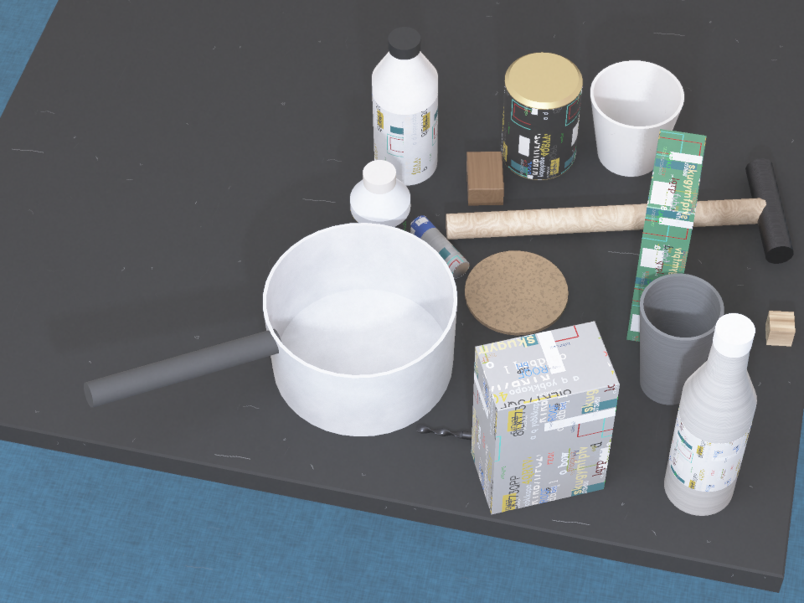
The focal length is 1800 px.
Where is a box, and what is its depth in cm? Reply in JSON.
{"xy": [543, 416], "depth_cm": 144.3}
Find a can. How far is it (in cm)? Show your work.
Location: (541, 115)
Opposite edges: (538, 179), (545, 52)
Apparent size = √((545 − 538)² + (179 − 52)²) = 127 px
Physical size ≈ 12.6 cm
Depth = focal length × physical size / apparent size = 1800 × 12.6 / 127 = 178.6 cm
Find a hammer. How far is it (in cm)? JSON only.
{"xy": [633, 217], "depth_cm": 171.7}
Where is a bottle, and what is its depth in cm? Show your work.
Location: (406, 108)
Opposite edges: (373, 105), (437, 105)
Apparent size = 437 − 373 = 64 px
Physical size ≈ 6.1 cm
Depth = focal length × physical size / apparent size = 1800 × 6.1 / 64 = 171.6 cm
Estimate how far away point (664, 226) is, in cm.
152.1
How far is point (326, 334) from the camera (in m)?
1.661
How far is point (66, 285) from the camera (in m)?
1.704
